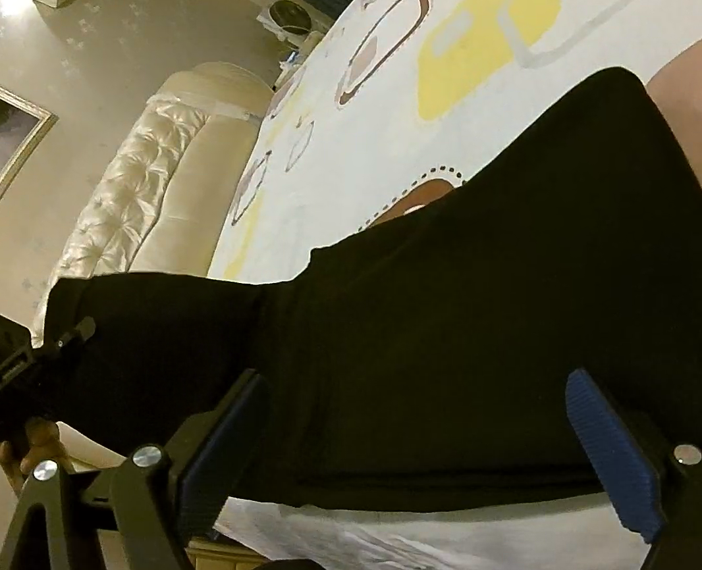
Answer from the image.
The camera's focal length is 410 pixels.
the point at x=224, y=184/the point at x=486, y=151 closer to camera	point at x=486, y=151
the point at x=126, y=39 vs the point at x=112, y=205 nearer camera	point at x=112, y=205
the point at x=315, y=39 depth (metres)	2.07
depth reading for the point at x=674, y=243 (metres)	0.11
the point at x=619, y=237 z distance from camera (metres)	0.14
dist the point at x=112, y=205 to the point at x=674, y=243 (metres)	1.62
